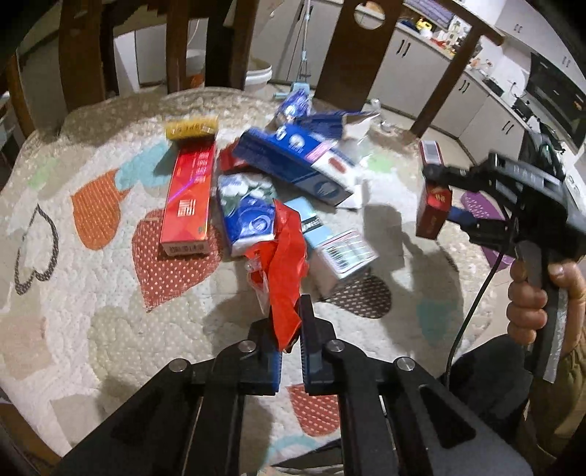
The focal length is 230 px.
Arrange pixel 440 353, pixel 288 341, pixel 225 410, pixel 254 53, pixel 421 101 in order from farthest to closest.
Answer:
pixel 421 101
pixel 254 53
pixel 440 353
pixel 288 341
pixel 225 410

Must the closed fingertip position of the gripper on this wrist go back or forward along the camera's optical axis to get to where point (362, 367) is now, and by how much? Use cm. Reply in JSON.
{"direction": "back", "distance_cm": 6.5}

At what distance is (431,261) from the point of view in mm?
239

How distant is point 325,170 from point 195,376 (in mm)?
198

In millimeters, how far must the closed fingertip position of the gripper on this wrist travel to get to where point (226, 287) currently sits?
69

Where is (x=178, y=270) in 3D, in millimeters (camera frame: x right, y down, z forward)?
(-95, 22, 172)

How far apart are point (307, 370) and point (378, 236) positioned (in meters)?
0.20

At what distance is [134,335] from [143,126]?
299 millimetres

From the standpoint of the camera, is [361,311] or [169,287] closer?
[169,287]

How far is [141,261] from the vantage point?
167mm

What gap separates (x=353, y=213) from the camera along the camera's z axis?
249 mm

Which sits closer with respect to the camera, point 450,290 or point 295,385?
point 295,385

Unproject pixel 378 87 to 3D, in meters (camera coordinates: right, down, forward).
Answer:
(0.668, -1.198, 1.325)

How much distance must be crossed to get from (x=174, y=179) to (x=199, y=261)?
8.4 cm

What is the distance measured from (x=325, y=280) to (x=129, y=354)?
0.17 m

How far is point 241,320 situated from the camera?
166 mm

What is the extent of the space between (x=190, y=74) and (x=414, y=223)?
1.31 metres

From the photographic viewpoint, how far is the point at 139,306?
0.487ft

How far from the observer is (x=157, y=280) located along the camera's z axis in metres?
0.16

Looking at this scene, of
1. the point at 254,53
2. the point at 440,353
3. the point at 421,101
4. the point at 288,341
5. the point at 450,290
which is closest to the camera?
the point at 288,341

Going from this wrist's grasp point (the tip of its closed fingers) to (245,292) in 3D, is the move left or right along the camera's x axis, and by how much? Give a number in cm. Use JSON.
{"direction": "left", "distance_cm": 3.7}

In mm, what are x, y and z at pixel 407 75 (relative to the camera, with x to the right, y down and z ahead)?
(889, -1290, 1195)

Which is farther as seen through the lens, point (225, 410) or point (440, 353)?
point (440, 353)

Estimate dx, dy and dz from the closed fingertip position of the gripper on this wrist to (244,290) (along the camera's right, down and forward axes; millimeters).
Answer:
(-38, 3, 48)

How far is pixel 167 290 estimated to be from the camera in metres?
0.16

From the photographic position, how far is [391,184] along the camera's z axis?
11.63 inches

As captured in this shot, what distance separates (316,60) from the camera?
3.703 ft
